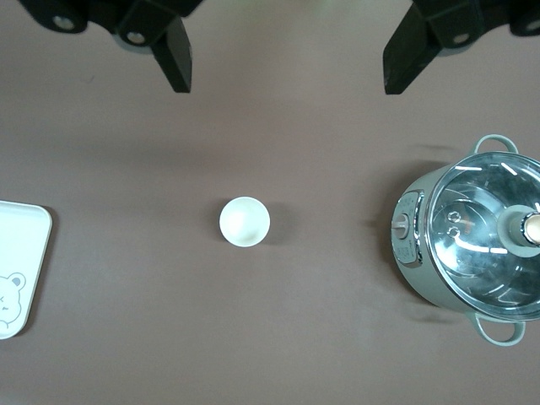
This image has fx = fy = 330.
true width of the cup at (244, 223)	8.1 centimetres
